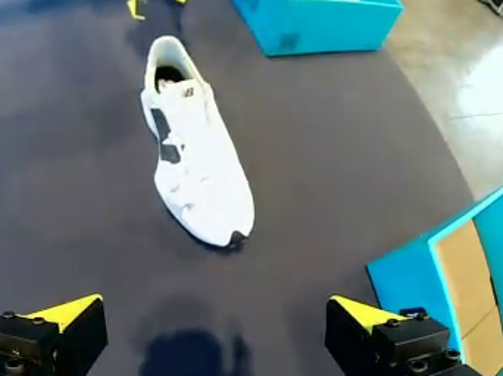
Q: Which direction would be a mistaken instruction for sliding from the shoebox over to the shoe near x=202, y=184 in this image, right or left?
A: Right
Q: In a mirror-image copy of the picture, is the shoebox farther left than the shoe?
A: Yes
